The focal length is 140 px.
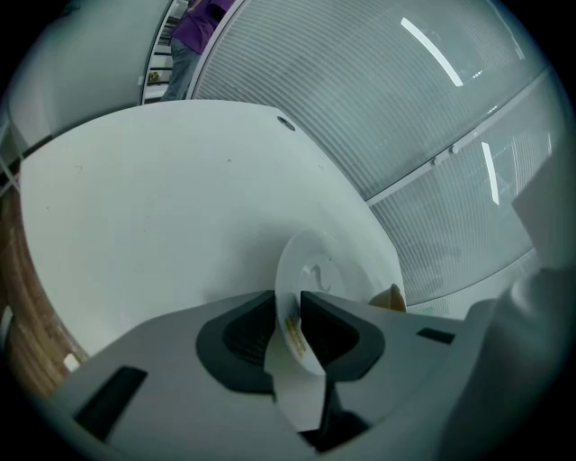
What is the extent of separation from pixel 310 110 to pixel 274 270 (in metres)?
0.619

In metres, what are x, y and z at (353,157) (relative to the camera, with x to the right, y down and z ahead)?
(0.274, -0.302, 0.499)

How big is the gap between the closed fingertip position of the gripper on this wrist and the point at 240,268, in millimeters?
52

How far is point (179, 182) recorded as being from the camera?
0.347 ft

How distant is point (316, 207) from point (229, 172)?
0.497ft

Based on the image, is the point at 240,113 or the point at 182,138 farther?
the point at 240,113

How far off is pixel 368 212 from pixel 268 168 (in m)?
0.435

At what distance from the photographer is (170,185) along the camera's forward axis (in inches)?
3.89

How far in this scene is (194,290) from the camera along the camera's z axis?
82mm

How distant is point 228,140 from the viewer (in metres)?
0.172

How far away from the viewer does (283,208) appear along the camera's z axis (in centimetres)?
17.9

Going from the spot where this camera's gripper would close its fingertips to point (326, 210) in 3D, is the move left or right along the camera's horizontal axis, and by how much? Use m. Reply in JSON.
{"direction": "right", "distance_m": 0.066}

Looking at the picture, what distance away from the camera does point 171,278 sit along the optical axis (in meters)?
0.075

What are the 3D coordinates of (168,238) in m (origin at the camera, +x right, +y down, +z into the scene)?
(-0.091, 0.007, 0.084)

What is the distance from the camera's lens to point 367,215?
1.446 feet

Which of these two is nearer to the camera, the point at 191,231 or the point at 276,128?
the point at 191,231

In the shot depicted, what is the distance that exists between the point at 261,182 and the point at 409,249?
34.62 inches

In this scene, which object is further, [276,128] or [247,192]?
[276,128]

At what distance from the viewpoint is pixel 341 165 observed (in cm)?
53.9

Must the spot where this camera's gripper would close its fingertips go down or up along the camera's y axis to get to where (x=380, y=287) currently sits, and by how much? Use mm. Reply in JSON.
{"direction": "down", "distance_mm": 84}

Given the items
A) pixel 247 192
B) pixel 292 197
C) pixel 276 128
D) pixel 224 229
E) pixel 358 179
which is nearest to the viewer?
pixel 224 229

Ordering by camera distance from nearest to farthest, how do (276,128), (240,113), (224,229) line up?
(224,229)
(240,113)
(276,128)

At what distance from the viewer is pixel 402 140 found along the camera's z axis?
37.6 cm

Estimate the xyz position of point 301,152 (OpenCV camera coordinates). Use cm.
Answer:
(3.4, -19.2, 31.4)

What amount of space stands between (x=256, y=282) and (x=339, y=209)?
25.2cm

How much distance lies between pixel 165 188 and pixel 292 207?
151mm

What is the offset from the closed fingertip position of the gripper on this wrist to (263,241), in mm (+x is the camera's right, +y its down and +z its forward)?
(-33, -40, 28)
